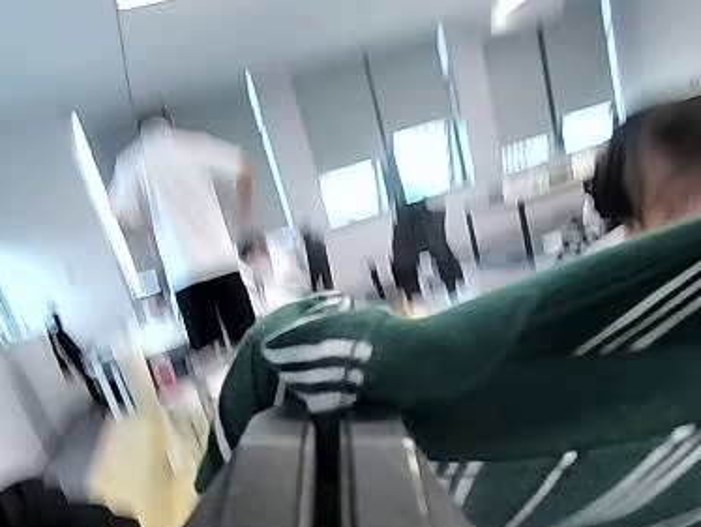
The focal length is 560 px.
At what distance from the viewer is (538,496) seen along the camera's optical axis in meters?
0.117

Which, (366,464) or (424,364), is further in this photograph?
(424,364)

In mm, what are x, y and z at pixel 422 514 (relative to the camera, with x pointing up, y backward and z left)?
(-30, -64, -9)

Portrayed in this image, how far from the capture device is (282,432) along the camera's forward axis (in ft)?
0.252

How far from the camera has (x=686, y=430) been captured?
12.6cm

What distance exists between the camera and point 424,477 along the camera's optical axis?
0.070 meters

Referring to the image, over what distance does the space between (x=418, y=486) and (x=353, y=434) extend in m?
0.012

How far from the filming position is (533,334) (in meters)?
0.108

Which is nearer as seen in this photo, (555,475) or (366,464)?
(366,464)

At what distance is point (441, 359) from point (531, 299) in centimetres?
2.3

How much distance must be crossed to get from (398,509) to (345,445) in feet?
0.044

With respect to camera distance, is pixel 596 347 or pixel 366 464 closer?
pixel 366 464

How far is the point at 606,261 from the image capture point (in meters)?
0.116

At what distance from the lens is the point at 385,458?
0.237 feet

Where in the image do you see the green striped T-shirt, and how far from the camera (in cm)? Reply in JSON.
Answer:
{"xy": [671, 482], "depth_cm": 12.7}

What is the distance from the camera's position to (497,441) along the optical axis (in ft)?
0.359

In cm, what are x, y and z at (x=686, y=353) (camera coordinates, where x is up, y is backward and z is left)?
(-1.9, -12.3, -7.0)

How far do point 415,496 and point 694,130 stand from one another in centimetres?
98.8
